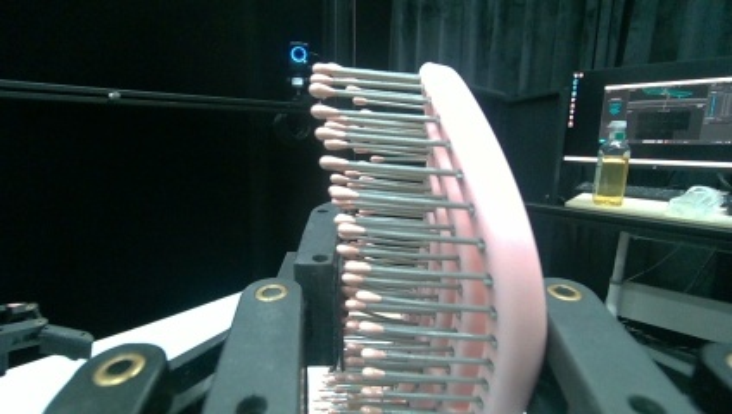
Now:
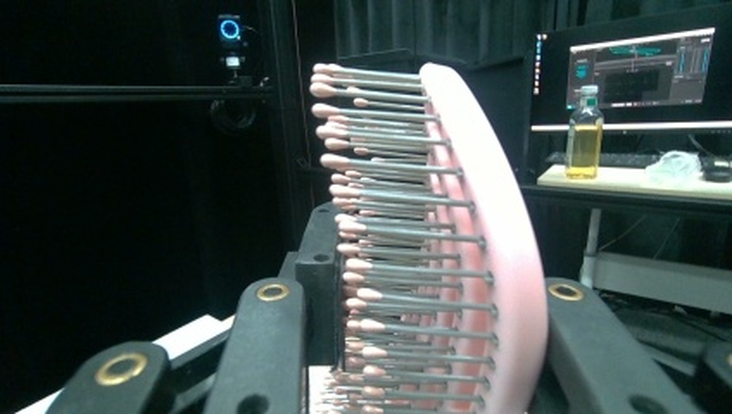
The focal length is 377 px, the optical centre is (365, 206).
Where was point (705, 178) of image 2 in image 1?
[727, 213]
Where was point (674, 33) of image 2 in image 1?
[704, 79]
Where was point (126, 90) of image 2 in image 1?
[213, 100]
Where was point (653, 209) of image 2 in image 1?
[671, 235]
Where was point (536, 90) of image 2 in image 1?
[570, 123]
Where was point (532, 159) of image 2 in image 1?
[563, 187]
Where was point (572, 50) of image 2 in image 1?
[606, 89]
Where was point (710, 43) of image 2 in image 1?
out of view
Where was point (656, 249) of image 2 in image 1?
[687, 285]
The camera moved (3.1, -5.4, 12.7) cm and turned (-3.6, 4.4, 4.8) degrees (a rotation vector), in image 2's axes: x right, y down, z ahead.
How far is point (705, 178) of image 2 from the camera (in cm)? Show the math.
Match in image 1: (727, 213)
Lens distortion: small
Corrected for the turn = (727, 213) rotated by (3.6, -4.4, -4.8) degrees = (675, 162)
Parallax in x = 675 - 705 = -30 px
Pixels from centre = 675 - 365 = 310 px
Depth = (focal length × move right - pixels from centre × move ahead) / parallax = (377 × 3.1 - 310 × 12.7) / (-30) = (1168.7 - 3937) / (-30) = -2768.3 / (-30) = 92.3 cm
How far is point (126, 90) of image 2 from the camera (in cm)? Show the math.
Match in image 1: (213, 100)
Lens distortion: small
Corrected for the turn = (213, 100) rotated by (3.6, -4.4, -4.8) degrees = (165, 85)
Parallax in x = 165 - 126 = 39 px
Pixels from centre = 165 - 365 = -200 px
Depth = (focal length × move right - pixels from centre × move ahead) / parallax = (377 × 3.1 - (-200) × 12.7) / 39 = (1168.7 - (-2540)) / 39 = 3708.7 / 39 = 95.1 cm
